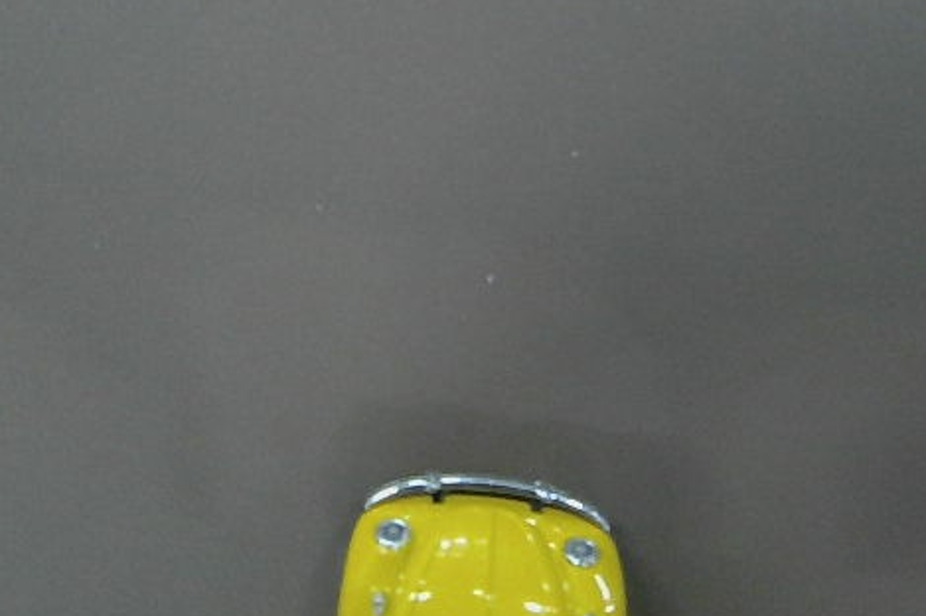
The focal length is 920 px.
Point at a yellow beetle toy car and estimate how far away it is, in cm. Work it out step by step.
Location: (468, 567)
Endpoints: (346, 565), (620, 565)
Apparent size = 620 - 346 = 274 px
True size ≈ 4.6 cm
Depth = focal length * true size / apparent size = 920 * 4.6 / 274 = 15.4 cm
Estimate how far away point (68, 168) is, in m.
0.18
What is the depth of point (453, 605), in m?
0.15
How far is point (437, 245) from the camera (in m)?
0.18
